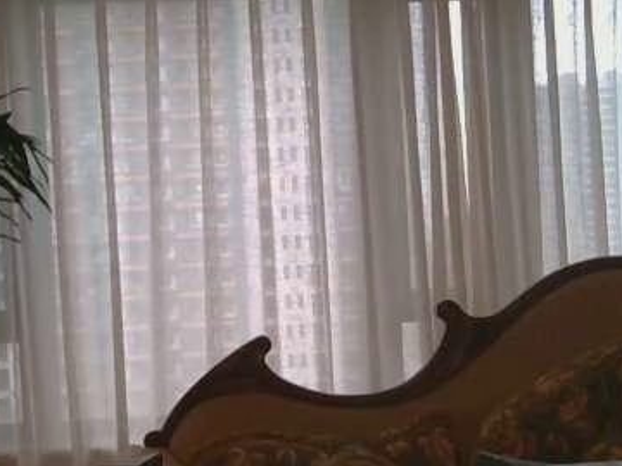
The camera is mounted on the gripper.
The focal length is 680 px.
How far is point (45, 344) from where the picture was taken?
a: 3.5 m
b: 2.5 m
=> b
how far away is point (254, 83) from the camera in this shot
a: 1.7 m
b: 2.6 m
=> b
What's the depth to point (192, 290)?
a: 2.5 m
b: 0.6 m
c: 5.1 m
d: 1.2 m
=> a
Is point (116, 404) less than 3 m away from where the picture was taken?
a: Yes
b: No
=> a
